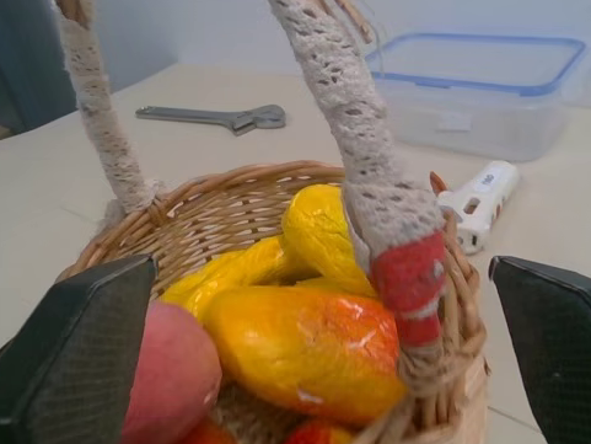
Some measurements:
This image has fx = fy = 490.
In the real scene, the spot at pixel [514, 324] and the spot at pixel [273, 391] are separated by 0.118 m, point to point.
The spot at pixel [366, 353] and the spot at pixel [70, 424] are 0.136 m apart.
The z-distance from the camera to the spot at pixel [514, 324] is 0.093 m.
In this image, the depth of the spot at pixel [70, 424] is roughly 0.062 m.
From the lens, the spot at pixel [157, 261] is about 0.270 m away.
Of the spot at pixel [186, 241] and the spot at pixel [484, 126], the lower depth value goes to the spot at pixel [186, 241].
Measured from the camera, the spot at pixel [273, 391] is 0.188 m away.
